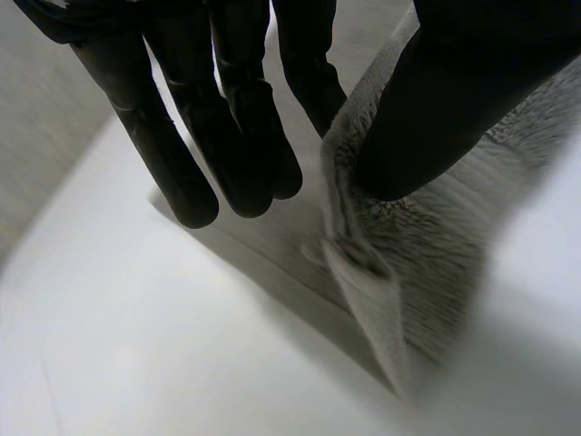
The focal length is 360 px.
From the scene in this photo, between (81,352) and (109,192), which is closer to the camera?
(81,352)

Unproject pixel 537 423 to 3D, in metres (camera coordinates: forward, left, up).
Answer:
(0.151, -0.105, -0.087)

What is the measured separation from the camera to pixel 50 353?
0.359m

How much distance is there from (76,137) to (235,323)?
0.556 m

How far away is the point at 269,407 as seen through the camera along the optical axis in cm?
19.9

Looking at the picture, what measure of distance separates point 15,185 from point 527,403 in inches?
28.43

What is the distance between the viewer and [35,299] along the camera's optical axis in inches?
17.27

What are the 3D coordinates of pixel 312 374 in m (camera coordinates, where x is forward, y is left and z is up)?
(0.198, -0.012, -0.086)

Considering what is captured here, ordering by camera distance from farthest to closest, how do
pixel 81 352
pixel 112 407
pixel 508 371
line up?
pixel 81 352 → pixel 112 407 → pixel 508 371

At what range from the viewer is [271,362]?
8.30 inches

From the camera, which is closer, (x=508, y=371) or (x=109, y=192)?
(x=508, y=371)

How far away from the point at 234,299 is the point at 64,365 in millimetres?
211

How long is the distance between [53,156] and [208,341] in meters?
0.543

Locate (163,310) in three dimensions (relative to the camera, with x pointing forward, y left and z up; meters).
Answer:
(0.283, 0.101, -0.071)

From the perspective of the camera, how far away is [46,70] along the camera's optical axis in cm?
56.6

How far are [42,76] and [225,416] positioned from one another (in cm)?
61.3

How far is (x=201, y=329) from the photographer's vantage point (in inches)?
9.85

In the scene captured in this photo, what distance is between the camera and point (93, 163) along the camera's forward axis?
1.841 feet

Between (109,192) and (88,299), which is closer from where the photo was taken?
(88,299)

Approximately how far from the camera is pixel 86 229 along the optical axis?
0.445 m

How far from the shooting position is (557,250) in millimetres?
177

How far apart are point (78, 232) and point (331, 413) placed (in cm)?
41.2

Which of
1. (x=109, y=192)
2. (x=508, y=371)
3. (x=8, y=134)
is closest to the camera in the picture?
(x=508, y=371)
